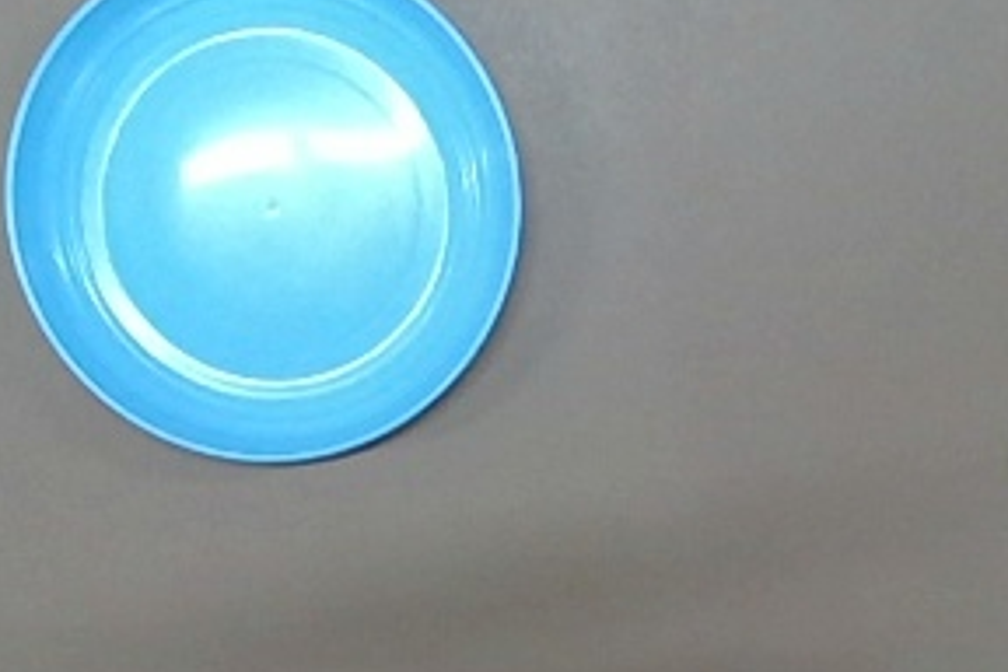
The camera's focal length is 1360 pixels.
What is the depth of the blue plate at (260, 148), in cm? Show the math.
True size: about 19.5 cm
Opposite edges: (8, 199), (519, 199)
Apparent size = 519 - 8 = 511 px
Distance = focal length * true size / apparent size = 1360 * 19.5 / 511 = 51.9 cm
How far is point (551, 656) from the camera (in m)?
0.572
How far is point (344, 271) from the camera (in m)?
0.537
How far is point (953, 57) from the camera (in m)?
0.533
